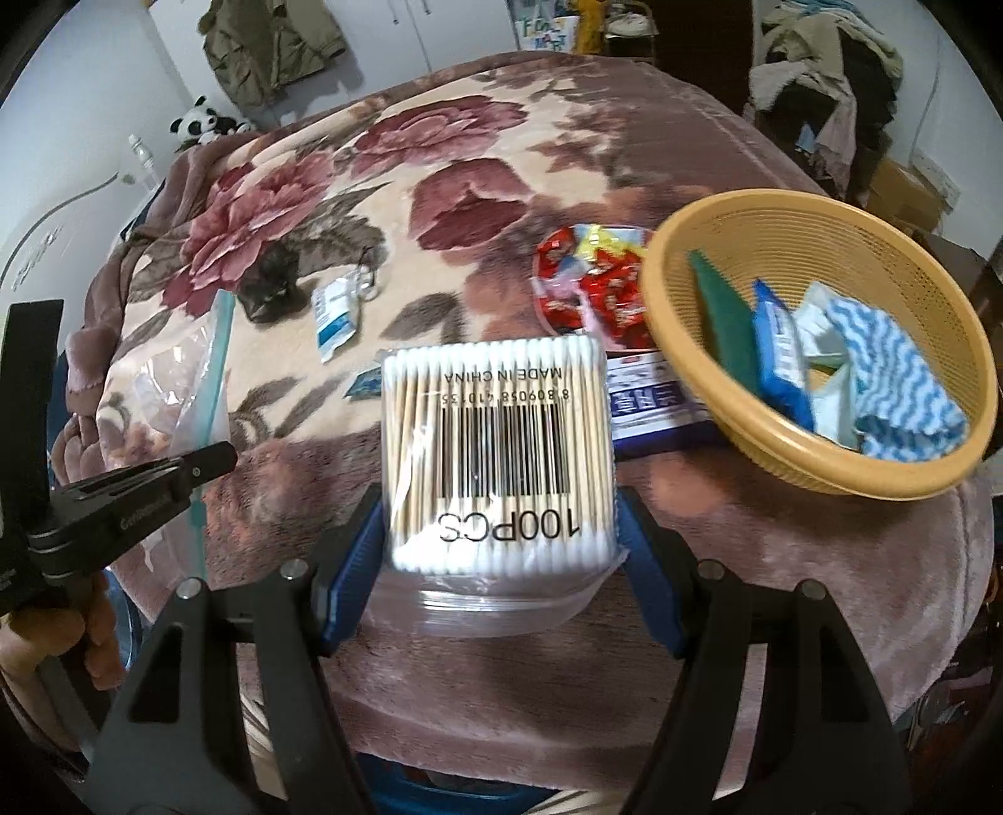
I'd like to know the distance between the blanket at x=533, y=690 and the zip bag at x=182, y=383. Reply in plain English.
The 3D distance between the blanket and the zip bag comes to 280 millimeters.
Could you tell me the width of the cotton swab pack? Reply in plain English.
The width across the cotton swab pack works out to 64 millimeters.
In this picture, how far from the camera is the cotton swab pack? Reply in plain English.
The camera is separated from the cotton swab pack by 103 millimeters.
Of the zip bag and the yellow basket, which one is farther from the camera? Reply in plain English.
Comparing the yellow basket with the zip bag, the object at greater depth is the zip bag.
